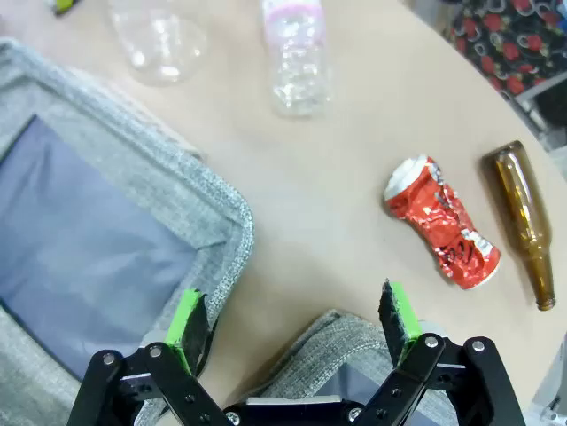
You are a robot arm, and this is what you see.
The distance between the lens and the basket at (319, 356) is 0.196 m.
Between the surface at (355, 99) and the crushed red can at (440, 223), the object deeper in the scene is the surface at (355, 99).
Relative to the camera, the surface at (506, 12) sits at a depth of 0.536 m.
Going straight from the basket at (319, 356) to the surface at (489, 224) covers 0.237 m.
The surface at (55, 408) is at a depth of 0.174 m.
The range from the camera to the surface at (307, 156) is 0.276 m.
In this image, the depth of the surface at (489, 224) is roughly 0.299 m.
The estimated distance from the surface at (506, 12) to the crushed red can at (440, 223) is 0.715 m.
